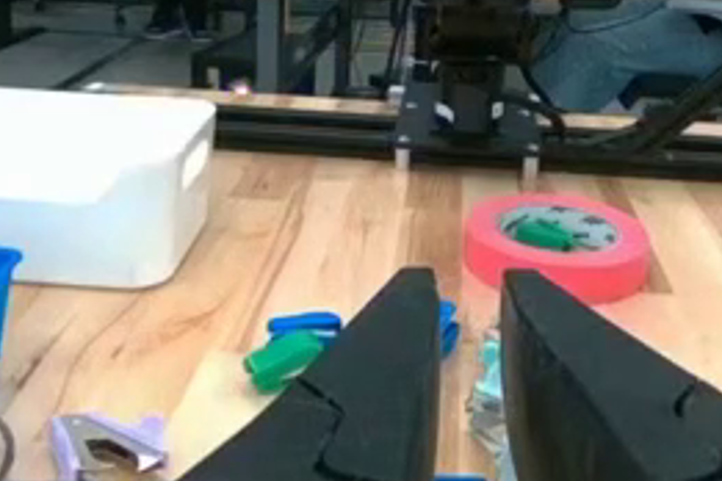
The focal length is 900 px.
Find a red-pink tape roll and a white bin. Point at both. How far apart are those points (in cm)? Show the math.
Red-pink tape roll: at (601, 275), depth ≈ 53.1 cm
White bin: at (26, 170), depth ≈ 62.7 cm
Difference in the image plane ≈ 38.5 cm
Depth difference = 62.7 − 53.1 = 9.6 cm
Total distance = √(difference in the image plane² + depth difference²) = √(38.5² + 9.6²) = 39.7 cm
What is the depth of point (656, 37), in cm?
229.6
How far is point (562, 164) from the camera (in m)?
0.76
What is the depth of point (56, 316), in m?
0.49
